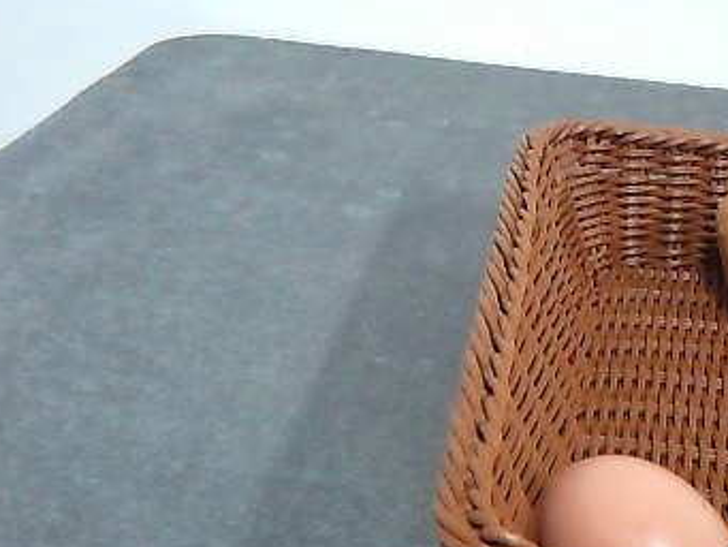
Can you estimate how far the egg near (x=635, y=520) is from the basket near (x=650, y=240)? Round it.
My estimate is 22 centimetres.
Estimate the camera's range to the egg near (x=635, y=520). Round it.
The camera is 23 centimetres from the egg near (x=635, y=520).
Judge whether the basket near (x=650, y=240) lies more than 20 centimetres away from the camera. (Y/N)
Y
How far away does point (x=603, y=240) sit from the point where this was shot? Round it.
The camera is 42 centimetres from point (x=603, y=240).
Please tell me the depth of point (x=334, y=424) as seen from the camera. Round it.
Approximately 34 centimetres.
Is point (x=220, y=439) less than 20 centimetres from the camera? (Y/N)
N
